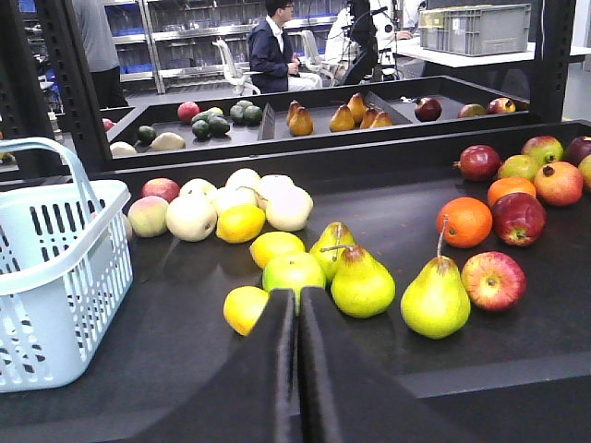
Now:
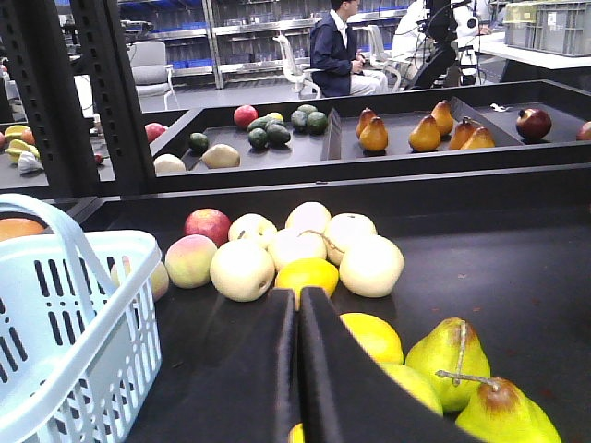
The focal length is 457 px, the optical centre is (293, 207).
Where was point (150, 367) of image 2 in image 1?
[125, 277]
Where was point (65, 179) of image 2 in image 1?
[32, 163]
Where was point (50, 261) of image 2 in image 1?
[42, 206]
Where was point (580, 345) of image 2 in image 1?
[428, 246]
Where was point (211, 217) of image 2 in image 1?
[164, 184]
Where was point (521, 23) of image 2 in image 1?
[432, 28]
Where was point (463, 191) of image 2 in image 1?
[364, 158]
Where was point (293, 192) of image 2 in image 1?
[231, 164]
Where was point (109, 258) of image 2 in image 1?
[89, 202]
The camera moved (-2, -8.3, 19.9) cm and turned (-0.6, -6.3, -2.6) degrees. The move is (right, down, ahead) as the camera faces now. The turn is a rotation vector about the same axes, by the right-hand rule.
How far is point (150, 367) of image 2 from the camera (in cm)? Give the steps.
Same point in image 1: (125, 277)
Lens distortion: small
Without the rotation = (125, 277) rotated by (0.6, 6.3, 2.6) degrees = (177, 264)
Disparity in y = 264 - 367 = -103 px
Pixels from centre = 264 - 207 = 57 px
Depth = (focal length * move down - pixels from centre * move ahead) / disparity = (457 * (-8.3) - 57 * 19.9) / (-103) = (-3793.1 - 1134.3) / (-103) = -4927.4 / (-103) = 47.8 cm
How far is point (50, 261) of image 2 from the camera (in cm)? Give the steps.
Same point in image 1: (42, 206)
Lens distortion: small
Without the rotation = (42, 206) rotated by (0.6, 6.3, 2.6) degrees = (104, 192)
Disparity in y = 192 - 261 = -69 px
Pixels from centre = 192 - 207 = -15 px
Depth = (focal length * move down - pixels from centre * move ahead) / disparity = (457 * (-8.3) - (-15) * 19.9) / (-69) = (-3793.1 - (-298.5)) / (-69) = -3494.6 / (-69) = 50.6 cm
